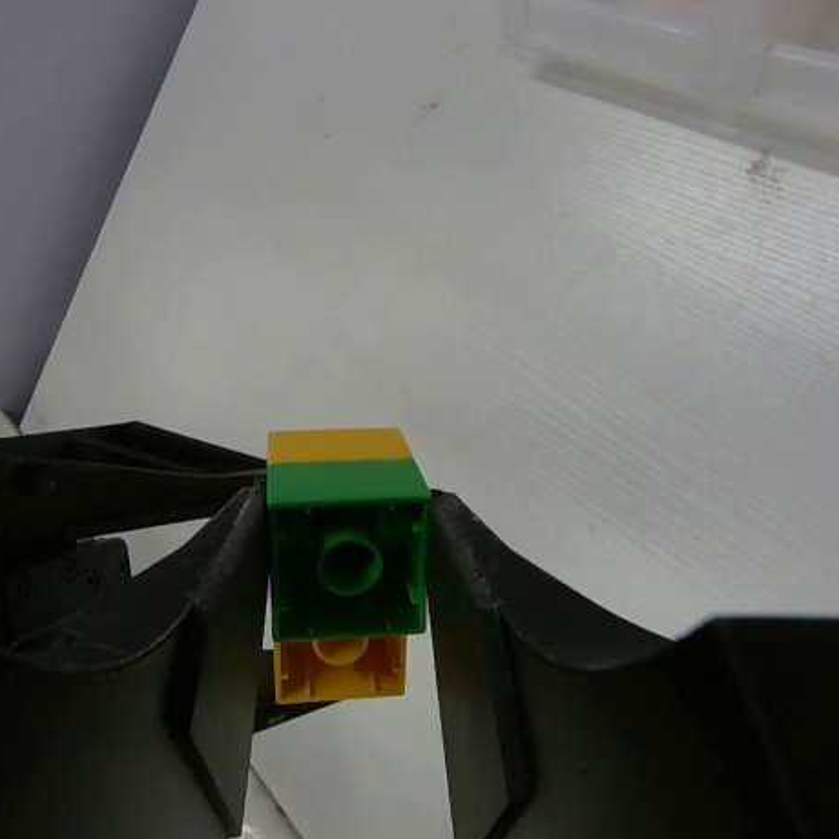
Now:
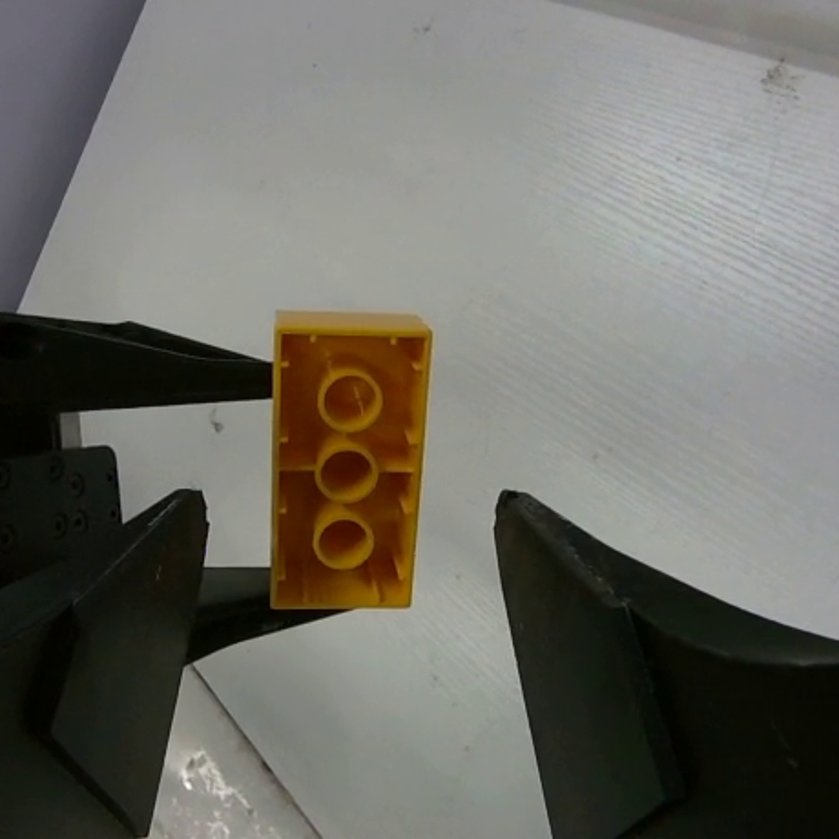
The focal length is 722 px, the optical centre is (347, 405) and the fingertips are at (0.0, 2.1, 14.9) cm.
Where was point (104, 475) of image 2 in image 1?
[117, 565]
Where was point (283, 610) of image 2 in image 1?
[288, 704]
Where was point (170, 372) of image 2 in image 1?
[177, 492]
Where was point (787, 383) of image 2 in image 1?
[772, 465]
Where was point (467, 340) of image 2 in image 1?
[471, 408]
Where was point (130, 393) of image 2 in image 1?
[138, 514]
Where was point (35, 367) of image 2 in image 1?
[48, 501]
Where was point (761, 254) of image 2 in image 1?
[747, 338]
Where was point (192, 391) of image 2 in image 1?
[199, 506]
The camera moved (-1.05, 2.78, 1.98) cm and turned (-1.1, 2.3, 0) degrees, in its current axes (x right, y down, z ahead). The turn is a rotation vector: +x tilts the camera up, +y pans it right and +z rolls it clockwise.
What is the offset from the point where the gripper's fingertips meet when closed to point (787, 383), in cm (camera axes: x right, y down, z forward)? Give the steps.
In image 1: (772, 465)
Lens distortion: small
With the camera's turn undone = (772, 465) rotated by (1.1, -2.3, 0) degrees = (733, 450)
Shift in y = 450 - 383 = 67 px
Pixels from centre = 450 - 405 = 45 px
Depth = (focal length * move down - pixels from centre * move ahead) / shift = (722 * 2.78 - 45 * 1.98) / 67 = (2007.16 - 89.1) / 67 = 1918.06 / 67 = 28.6 cm
Right of the camera ≈ 17.6 cm
Down from the camera ≈ -0.9 cm
Offset = (right, down, depth) - fingertips = (17.6, -0.9, 28.6) - (0.0, 2.1, 14.9) = (17.6, -3.0, 13.7) cm
Would closing now pinch that exact spot? no
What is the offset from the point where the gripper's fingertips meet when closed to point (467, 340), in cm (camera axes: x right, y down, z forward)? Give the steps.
In image 1: (471, 408)
Lens distortion: small
With the camera's turn undone = (471, 408) rotated by (1.1, -2.3, 0) degrees = (441, 394)
Shift in y = 394 - 340 = 54 px
Pixels from centre = 394 - 405 = -11 px
Depth = (focal length * move down - pixels from centre * move ahead) / shift = (722 * 2.78 - (-11) * 1.98) / 54 = (2007.16 - (-21.78)) / 54 = 2028.94 / 54 = 37.6 cm
Right of the camera = (x - centre x) * depth / focal length = (467 - 347) * 37.6 / 722 = 6.2 cm
Down from the camera = (y - centre y) * depth / focal length = (340 - 405) * 37.6 / 722 = -3.4 cm
Offset = (right, down, depth) - fingertips = (6.2, -3.4, 37.6) - (0.0, 2.1, 14.9) = (6.2, -5.5, 22.7) cm
Would closing now pinch that exact spot? no
